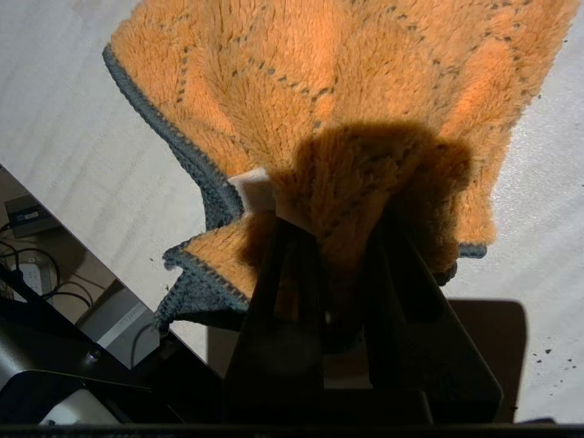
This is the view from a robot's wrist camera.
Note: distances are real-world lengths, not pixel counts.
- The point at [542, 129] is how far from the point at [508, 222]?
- approximately 35mm
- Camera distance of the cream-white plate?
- No cream-white plate in view, so I can't say.
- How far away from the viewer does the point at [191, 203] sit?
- approximately 148mm
